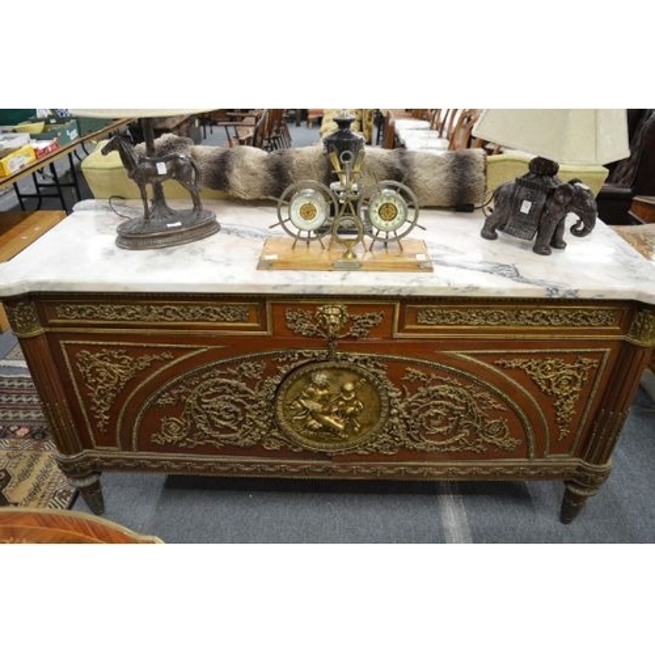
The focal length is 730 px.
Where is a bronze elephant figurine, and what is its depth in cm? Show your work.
Pixel: (541, 212)
Edge pixels: (487, 215), (596, 208)
Apparent span = sqrt((596 - 487)**2 + (215 - 208)**2) = 109 px
Real span ~ 31.3 cm
Depth = focal length * real span / apparent span = 730 * 31.3 / 109 = 209.6 cm
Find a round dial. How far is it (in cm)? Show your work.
Pixel: (391, 211)
Edge pixels: (383, 240), (400, 182)
Apparent span = sqrt((400 - 383)**2 + (240 - 182)**2) = 60 px
Real span ~ 16.8 cm
Depth = focal length * real span / apparent span = 730 * 16.8 / 60 = 204.4 cm
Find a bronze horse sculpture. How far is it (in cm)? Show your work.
Pixel: (156, 170)
Edge pixels: (102, 147), (199, 189)
Apparent span = sqrt((199 - 102)**2 + (189 - 147)**2) = 106 px
Real span ~ 30.9 cm
Depth = focal length * real span / apparent span = 730 * 30.9 / 106 = 212.8 cm
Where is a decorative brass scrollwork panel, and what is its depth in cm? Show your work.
Pixel: (329, 409)
Edge pixels: (144, 405), (529, 425)
Apparent span = sqrt((529 - 144)**2 + (425 - 405)**2) = 386 px
Real span ~ 116.0 cm
Depth = focal length * real span / apparent span = 730 * 116.0 / 386 = 219.4 cm
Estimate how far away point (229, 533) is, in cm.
242.3
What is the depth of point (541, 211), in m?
2.100
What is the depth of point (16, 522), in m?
1.658
